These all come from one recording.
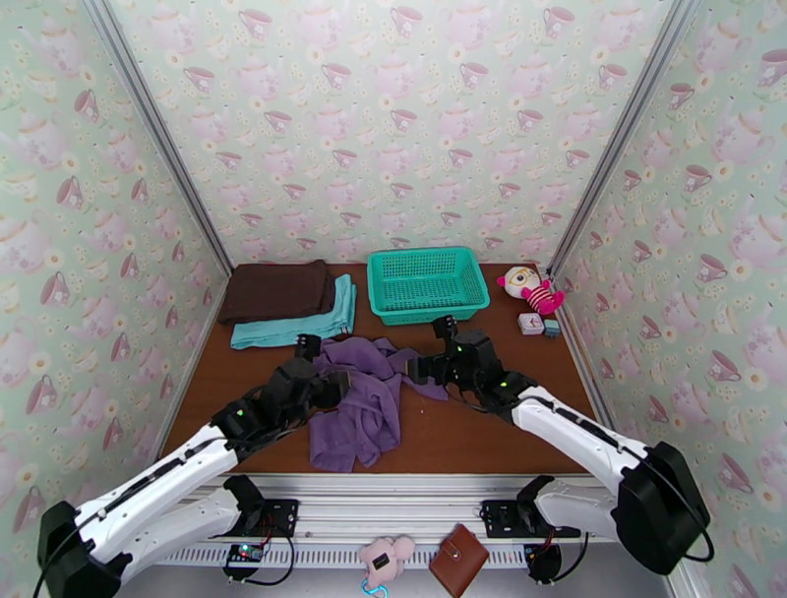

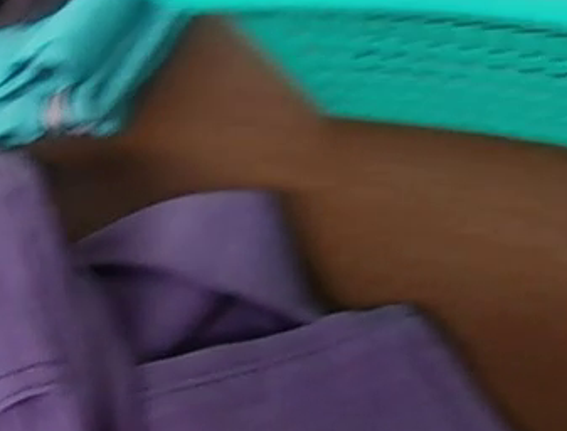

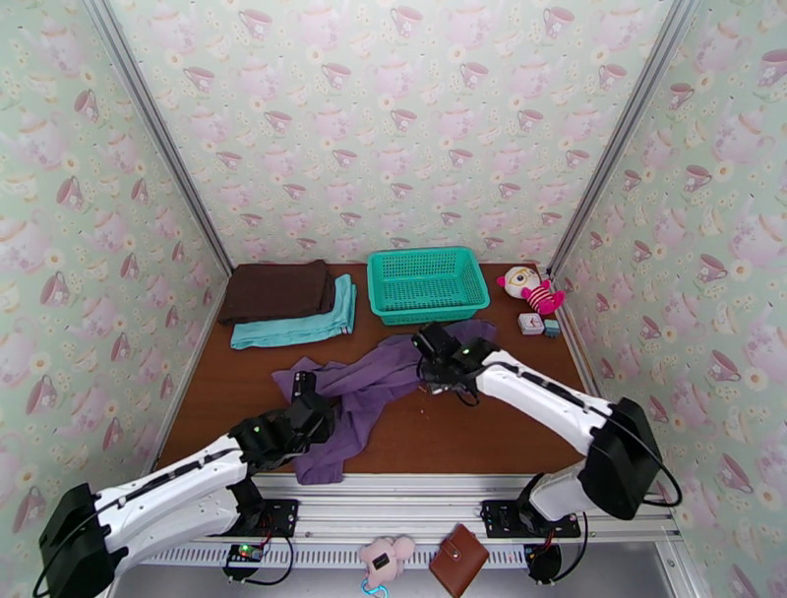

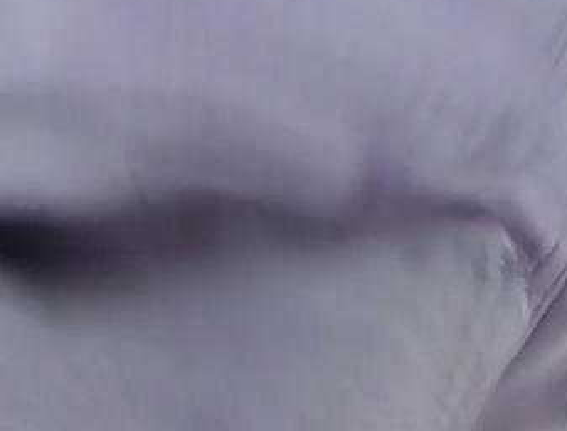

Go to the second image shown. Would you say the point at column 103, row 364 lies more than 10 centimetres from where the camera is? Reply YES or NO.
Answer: YES.
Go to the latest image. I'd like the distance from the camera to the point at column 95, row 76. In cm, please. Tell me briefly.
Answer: Around 19.7 centimetres.
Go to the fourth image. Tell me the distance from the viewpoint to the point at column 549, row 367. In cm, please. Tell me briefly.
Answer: That's 22.2 centimetres.
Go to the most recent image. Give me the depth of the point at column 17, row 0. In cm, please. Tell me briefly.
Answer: It's about 19.5 centimetres away.
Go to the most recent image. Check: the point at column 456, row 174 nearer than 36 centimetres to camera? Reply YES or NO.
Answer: YES.
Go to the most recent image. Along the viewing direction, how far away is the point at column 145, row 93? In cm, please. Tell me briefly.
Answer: Roughly 20.0 centimetres from the viewpoint.
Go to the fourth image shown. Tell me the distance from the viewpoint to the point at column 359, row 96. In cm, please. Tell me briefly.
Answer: Around 21.6 centimetres.
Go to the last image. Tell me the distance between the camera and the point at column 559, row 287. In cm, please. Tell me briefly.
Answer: Its depth is about 22.6 centimetres.
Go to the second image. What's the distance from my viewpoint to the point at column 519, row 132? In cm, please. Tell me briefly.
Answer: About 28.1 centimetres from the camera.
